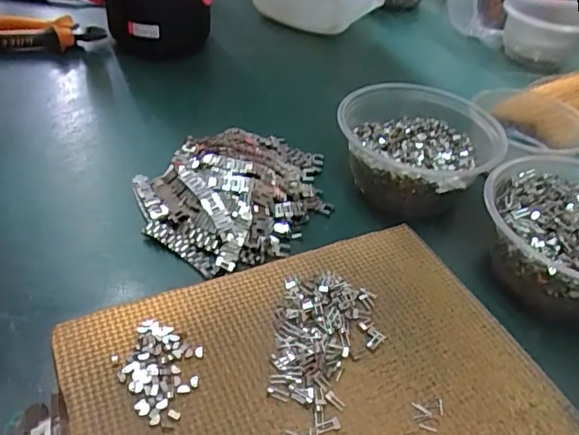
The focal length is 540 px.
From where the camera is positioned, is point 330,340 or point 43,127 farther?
point 43,127

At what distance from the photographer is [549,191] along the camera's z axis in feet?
1.244

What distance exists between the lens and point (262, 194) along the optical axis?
399mm

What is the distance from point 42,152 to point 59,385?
0.806 feet

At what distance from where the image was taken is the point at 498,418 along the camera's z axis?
30.4cm

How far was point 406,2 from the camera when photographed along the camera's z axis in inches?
29.83

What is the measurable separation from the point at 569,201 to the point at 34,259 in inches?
14.78

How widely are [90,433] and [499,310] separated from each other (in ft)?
0.923

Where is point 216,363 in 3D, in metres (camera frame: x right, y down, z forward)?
(-0.043, 0.085, 0.314)

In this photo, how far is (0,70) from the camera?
23.10 inches

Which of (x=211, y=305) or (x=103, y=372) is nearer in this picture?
(x=103, y=372)

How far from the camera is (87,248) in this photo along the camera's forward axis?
1.261ft

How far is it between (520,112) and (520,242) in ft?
0.799

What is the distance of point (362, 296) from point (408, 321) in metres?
0.034

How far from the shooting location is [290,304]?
346mm

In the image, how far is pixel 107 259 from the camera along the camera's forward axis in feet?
1.243

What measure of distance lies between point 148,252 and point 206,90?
0.307 metres

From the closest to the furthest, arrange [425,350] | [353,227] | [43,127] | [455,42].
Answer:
[425,350]
[353,227]
[43,127]
[455,42]

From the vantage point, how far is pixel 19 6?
0.705 metres

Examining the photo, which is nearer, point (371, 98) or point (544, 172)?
point (544, 172)

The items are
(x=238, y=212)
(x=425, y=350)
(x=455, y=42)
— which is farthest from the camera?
(x=455, y=42)

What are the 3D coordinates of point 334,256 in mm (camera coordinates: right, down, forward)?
(32, 28, 387)

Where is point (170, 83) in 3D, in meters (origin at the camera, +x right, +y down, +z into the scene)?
(-0.140, -0.157, 0.626)
